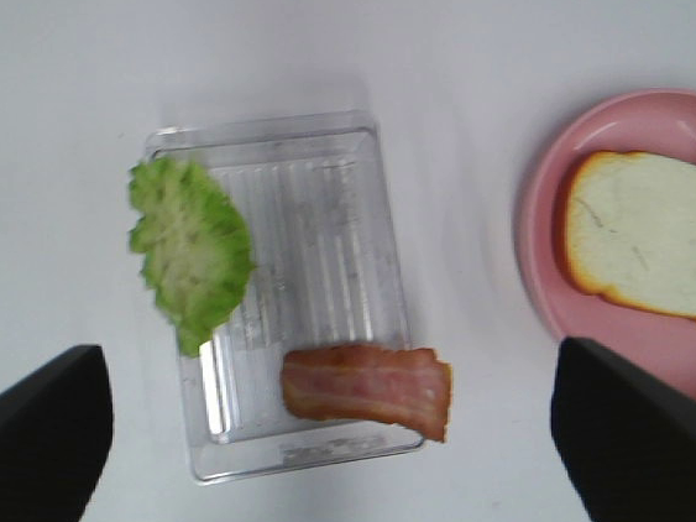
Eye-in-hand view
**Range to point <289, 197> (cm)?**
about 39.1cm

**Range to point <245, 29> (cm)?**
about 38.9cm

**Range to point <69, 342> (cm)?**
about 37.0cm

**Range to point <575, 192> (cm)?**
about 39.4cm

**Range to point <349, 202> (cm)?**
about 39.7cm

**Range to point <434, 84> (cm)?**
about 40.7cm

